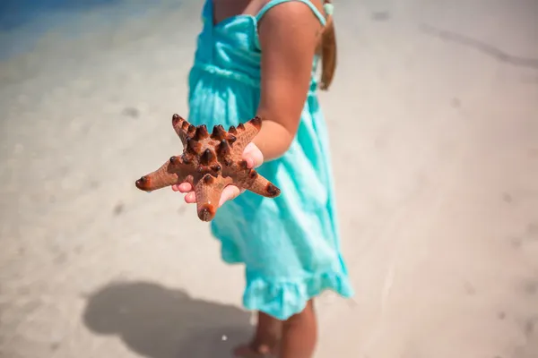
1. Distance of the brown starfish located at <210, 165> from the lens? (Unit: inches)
35.4 in.
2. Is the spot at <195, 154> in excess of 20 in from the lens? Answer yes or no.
Yes.
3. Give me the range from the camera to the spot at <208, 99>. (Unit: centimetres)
119.5 cm.
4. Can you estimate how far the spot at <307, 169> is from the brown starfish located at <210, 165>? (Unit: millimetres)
372 mm.
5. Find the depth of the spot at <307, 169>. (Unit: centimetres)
124.7 cm.
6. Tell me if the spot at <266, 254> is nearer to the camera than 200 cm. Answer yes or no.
Yes.
